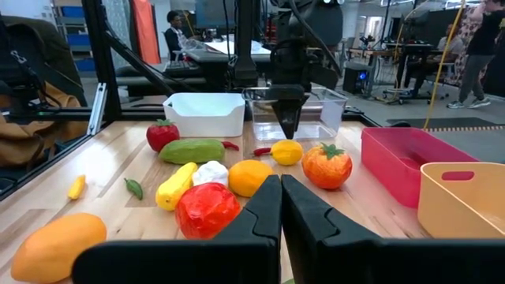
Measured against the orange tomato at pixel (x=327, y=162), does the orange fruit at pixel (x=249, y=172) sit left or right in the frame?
left

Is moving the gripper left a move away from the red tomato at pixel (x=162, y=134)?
no

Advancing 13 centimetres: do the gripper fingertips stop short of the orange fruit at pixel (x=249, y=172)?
yes

